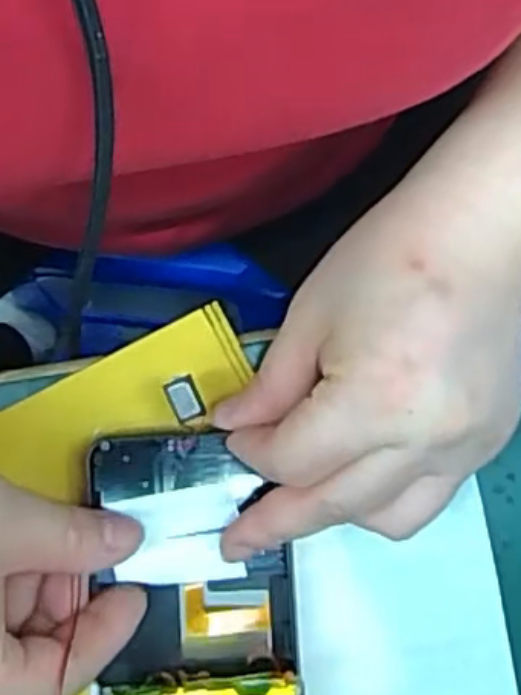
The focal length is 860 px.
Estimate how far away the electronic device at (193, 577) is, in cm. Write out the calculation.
Endpoints: (188, 432), (188, 680)
Physical span ≈ 8.8 cm
Span in pixels = 680 - 432 = 248 px
Distance = focal length × physical span / span in pixels = 860 × 8.8 / 248 = 30.5 cm
